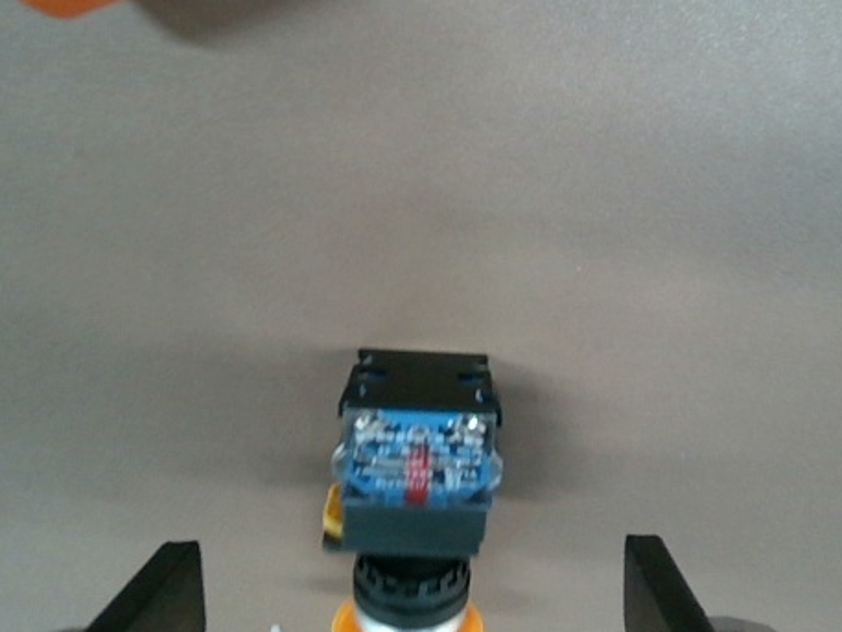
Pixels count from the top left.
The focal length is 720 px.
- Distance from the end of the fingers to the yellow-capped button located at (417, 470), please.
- 0.023 m
